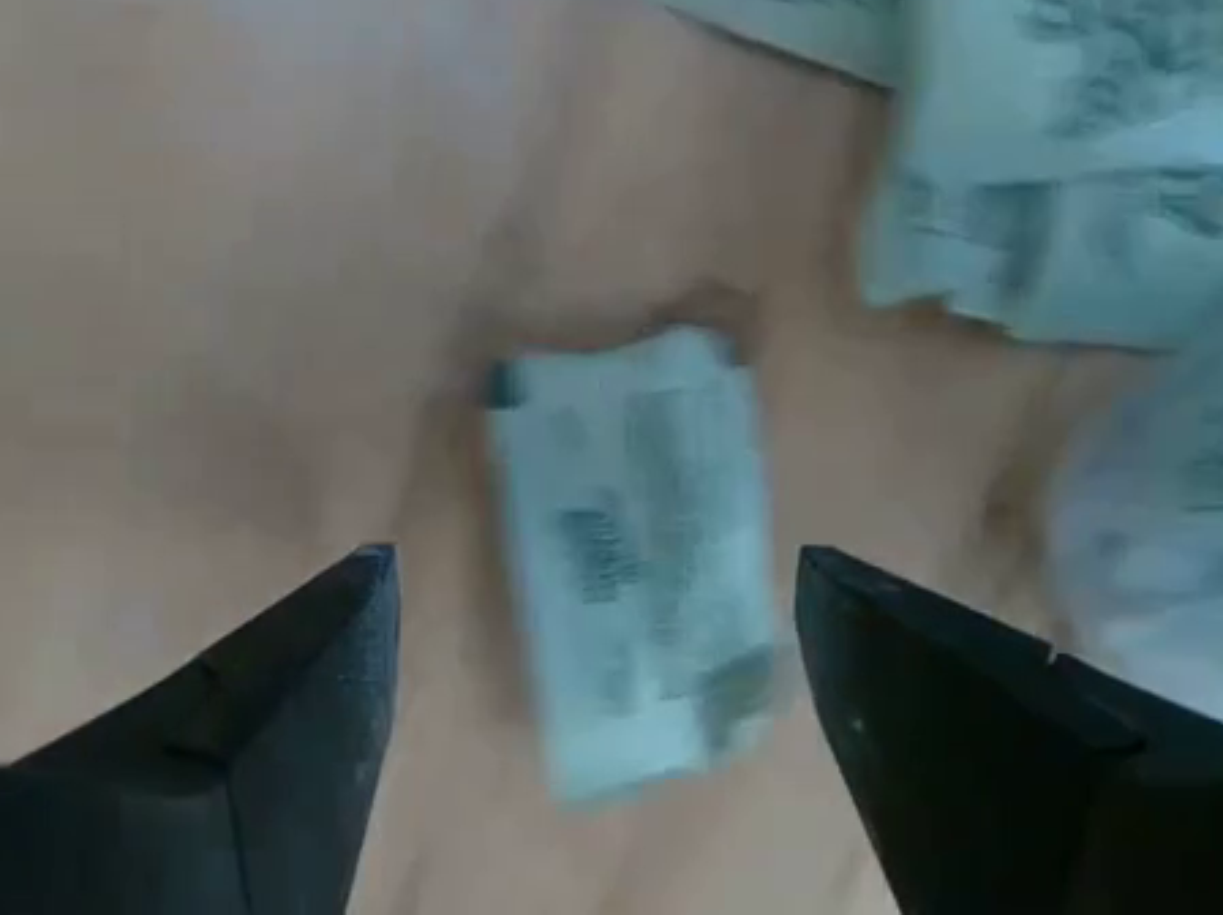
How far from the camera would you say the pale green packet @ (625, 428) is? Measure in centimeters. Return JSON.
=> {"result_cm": 11.8}
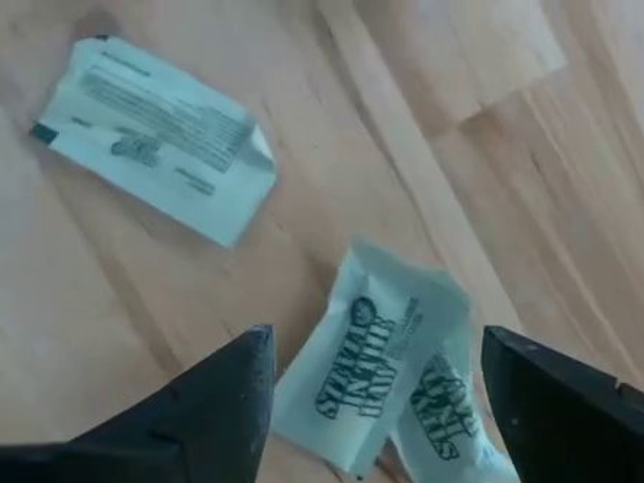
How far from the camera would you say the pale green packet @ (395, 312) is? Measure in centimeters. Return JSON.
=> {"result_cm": 12.6}
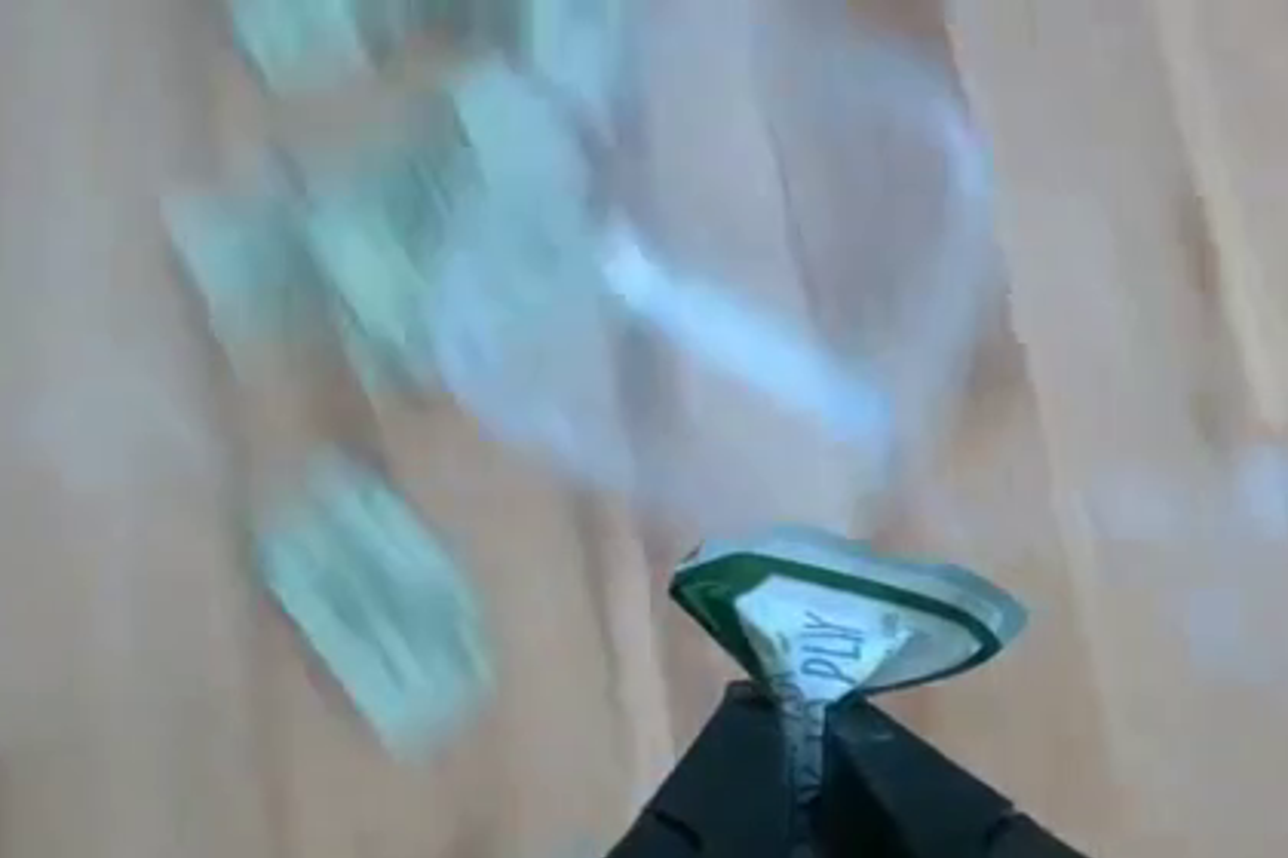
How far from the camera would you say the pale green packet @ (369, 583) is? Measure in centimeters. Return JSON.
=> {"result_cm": 22.2}
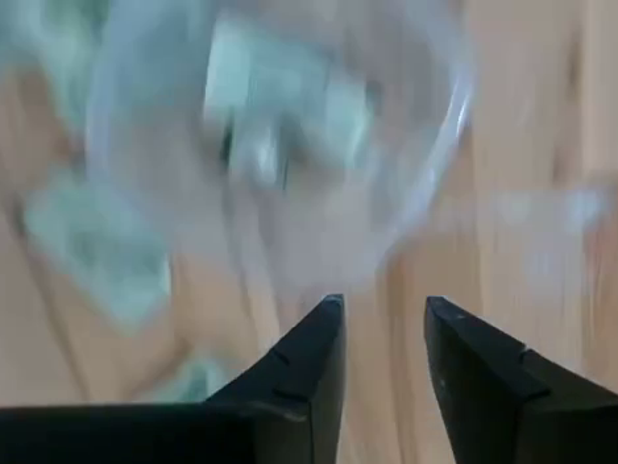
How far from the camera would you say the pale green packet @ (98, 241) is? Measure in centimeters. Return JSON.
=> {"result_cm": 16.7}
